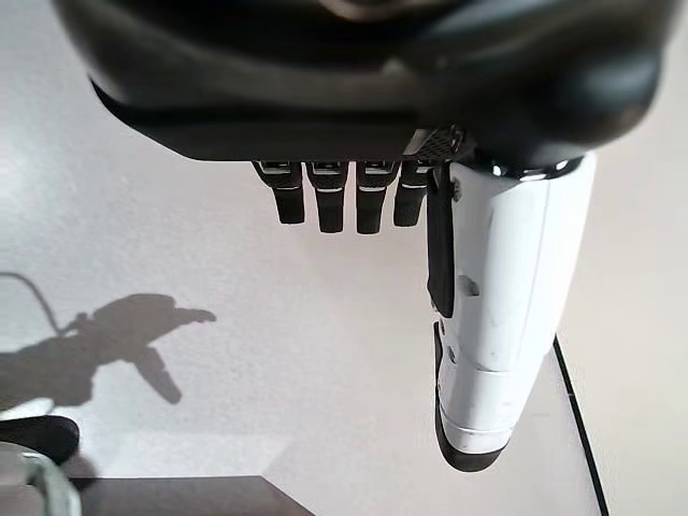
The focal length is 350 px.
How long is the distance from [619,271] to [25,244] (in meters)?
1.63

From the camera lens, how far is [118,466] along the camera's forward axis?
465 millimetres

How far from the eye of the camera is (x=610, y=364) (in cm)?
125.4

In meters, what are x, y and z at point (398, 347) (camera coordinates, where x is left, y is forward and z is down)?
(-0.112, 0.907, 0.244)

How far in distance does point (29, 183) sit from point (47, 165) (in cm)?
4.1

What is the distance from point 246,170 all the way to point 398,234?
50.8 centimetres

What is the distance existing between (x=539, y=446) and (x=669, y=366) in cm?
49.7

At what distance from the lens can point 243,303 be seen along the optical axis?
0.68m

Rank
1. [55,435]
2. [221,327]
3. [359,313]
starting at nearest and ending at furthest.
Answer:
[55,435] → [221,327] → [359,313]

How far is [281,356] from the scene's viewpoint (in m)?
0.69

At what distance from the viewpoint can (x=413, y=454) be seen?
0.80 meters

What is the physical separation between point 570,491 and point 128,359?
140.2 centimetres

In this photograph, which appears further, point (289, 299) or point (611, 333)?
point (611, 333)

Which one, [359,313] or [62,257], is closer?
[62,257]

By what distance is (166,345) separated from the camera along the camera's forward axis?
0.56m

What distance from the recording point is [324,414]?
696 mm

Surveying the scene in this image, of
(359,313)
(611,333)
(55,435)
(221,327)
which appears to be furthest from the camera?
(611,333)

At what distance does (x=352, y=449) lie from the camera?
0.70 meters

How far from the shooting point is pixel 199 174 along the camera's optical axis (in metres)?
0.71

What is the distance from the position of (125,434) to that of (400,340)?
621 mm

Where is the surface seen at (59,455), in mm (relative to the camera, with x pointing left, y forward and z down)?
(364, 428, 248)

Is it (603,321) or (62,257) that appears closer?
(62,257)

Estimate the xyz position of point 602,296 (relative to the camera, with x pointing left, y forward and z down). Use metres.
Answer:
(-0.923, 1.309, 0.159)
